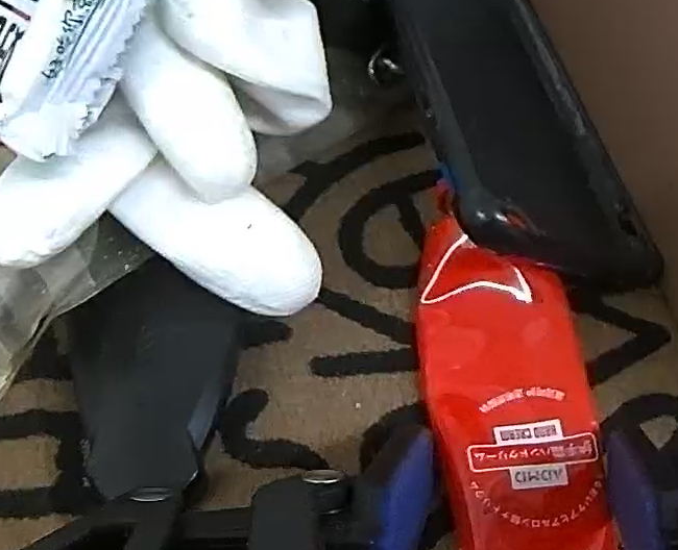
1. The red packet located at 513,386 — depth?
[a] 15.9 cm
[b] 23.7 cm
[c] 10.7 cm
a
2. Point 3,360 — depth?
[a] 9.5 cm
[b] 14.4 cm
b
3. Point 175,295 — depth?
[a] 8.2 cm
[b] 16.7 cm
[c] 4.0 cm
b
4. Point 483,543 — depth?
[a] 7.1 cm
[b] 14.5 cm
b
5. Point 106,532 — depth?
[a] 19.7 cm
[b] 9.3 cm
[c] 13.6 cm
b
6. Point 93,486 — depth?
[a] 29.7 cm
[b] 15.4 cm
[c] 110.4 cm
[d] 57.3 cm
b
